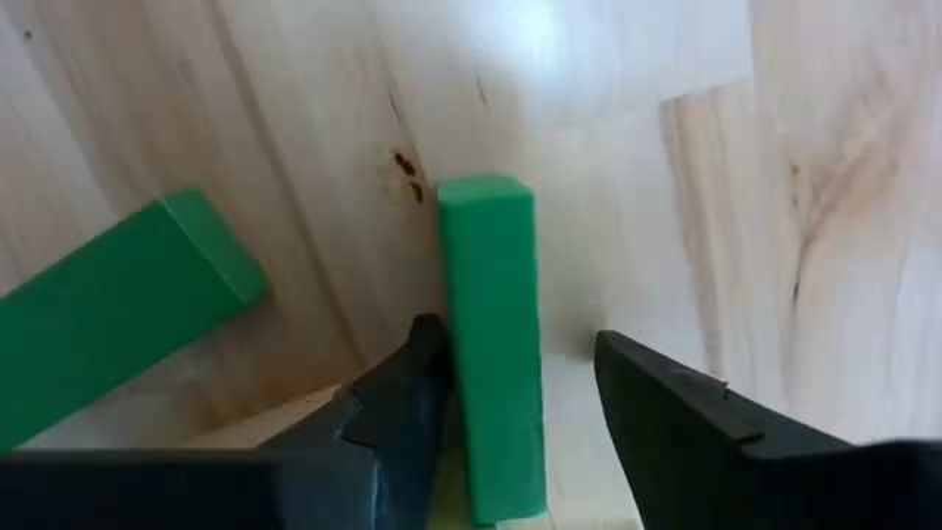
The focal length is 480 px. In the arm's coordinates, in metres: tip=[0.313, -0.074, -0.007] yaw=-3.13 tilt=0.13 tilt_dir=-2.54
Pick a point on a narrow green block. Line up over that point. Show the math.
Narrow green block: at (490, 318)
Going straight down, the gripper lands at: (528, 348)
Gap right in the image ≈ -0.012 m
Gap up in the image ≈ 0.018 m
Image right, in the arm's axes = (cos(yaw), sin(yaw)) = (cos(-3.13), sin(-3.13)) = (-1.000, -0.012)
Image up, in the arm's axes = (-sin(yaw), cos(yaw)) = (0.012, -1.000)
Move = gap right · image right + gap up · image up = -0.012 · (-1.000, -0.012) + 0.018 · (0.012, -1.000) = (0.012, -0.018) m
Target = tip + move = (0.313, -0.074) + (0.012, -0.018) = (0.325, -0.092) m
Distance to move = √(0.012² + (-0.018)²) = 0.022 m
Lined up before the move (within 0.02 m)? 0.022 ≥ 0.02, so no
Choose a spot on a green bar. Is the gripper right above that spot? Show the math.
Green bar: at (119, 318)
Going straight down, the gripper lands at: (528, 348)
Gap right in the image ≈ -0.078 m
Gap up in the image ≈ 0.016 m
Image right, in the arm's axes = (cos(yaw), sin(yaw)) = (cos(-3.13), sin(-3.13)) = (-1.000, -0.012)
Image up, in the arm's axes = (-sin(yaw), cos(yaw)) = (0.012, -1.000)
Move = gap right · image right + gap up · image up = -0.078 · (-1.000, -0.012) + 0.016 · (0.012, -1.000) = (0.078, -0.015) m
Target = tip + move = (0.313, -0.074) + (0.078, -0.015) = (0.391, -0.089) m
Distance to move = √(0.078² + (-0.015)²) = 0.079 m
Lined up (within 0.02 m)? 0.079 ≥ 0.02, so no
